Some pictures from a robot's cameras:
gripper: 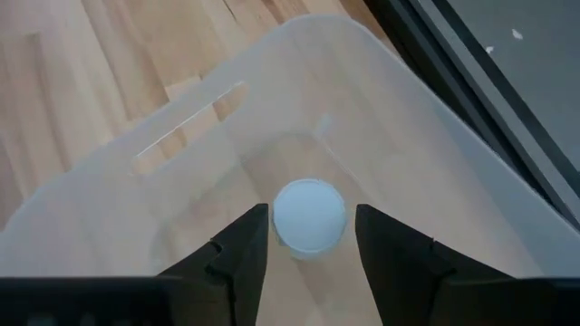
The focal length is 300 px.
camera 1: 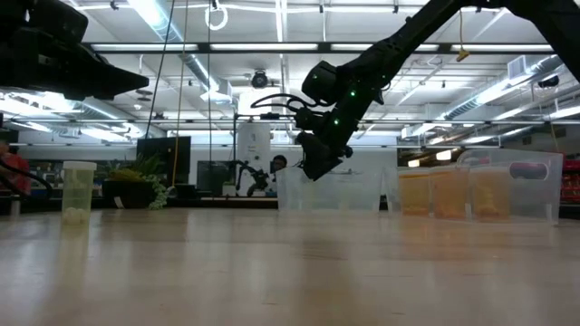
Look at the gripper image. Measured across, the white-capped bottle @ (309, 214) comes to 1.0 inches.
